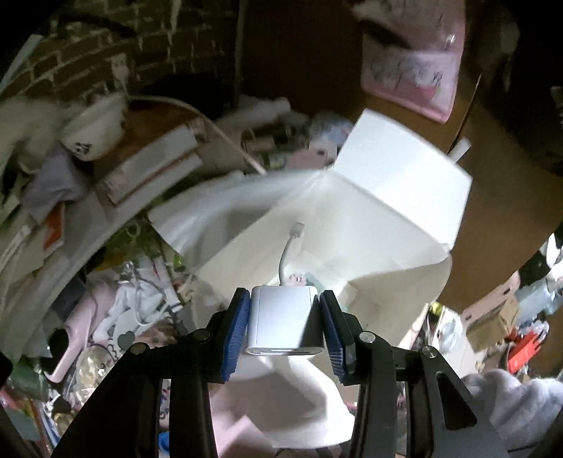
please estimate depth for the surface at (231, 129)
(Unit: cm) 31.7
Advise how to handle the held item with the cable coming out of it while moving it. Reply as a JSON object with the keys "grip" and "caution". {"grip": "hold the body firmly by its opposite sides", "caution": "avoid pulling on the cable or letting it snag"}
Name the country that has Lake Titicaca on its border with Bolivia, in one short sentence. Lake Titicaca lies on the border between Bolivia and Peru.
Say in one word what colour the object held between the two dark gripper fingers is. White
the depth at the spot at pixel (283, 317), in cm? 11.1
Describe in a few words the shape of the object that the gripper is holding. Boxy with rounded corners
